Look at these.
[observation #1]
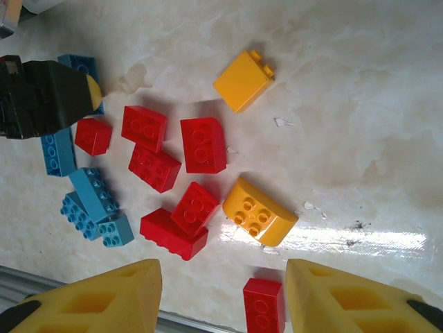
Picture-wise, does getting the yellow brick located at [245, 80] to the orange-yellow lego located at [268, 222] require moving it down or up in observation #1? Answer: Down.
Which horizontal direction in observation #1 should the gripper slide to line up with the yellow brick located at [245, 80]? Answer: Right.
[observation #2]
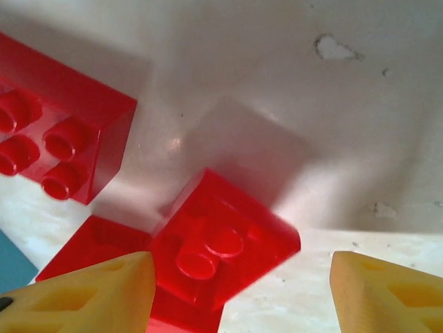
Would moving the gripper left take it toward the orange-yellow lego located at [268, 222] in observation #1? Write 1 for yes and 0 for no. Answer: 0
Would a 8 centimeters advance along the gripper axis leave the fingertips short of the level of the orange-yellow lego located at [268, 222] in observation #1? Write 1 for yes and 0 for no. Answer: 1
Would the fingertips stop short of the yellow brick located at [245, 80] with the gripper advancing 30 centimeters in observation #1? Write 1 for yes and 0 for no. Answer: 0
